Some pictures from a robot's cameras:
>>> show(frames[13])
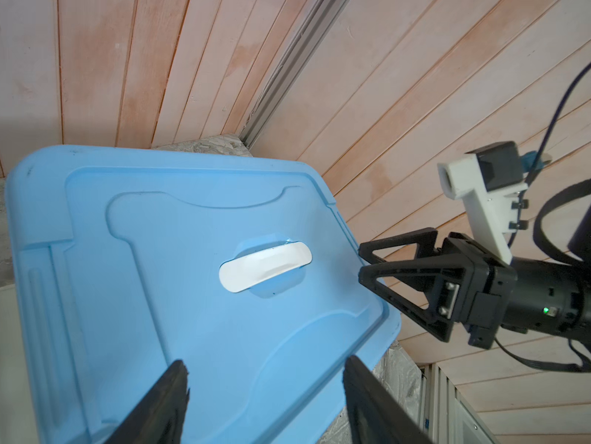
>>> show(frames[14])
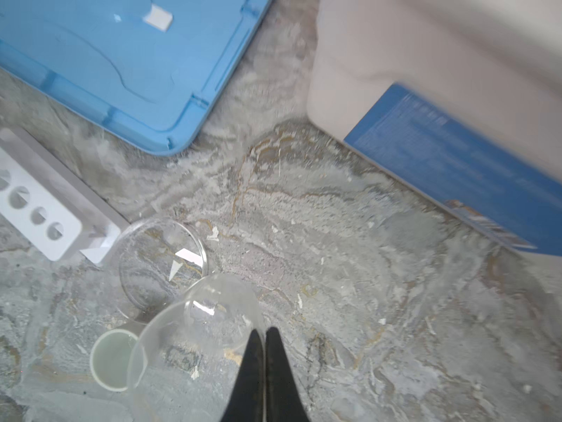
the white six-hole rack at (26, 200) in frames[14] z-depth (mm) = 175
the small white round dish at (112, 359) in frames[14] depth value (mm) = 190
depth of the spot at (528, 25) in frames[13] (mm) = 423
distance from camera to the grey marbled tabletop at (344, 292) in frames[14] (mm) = 233
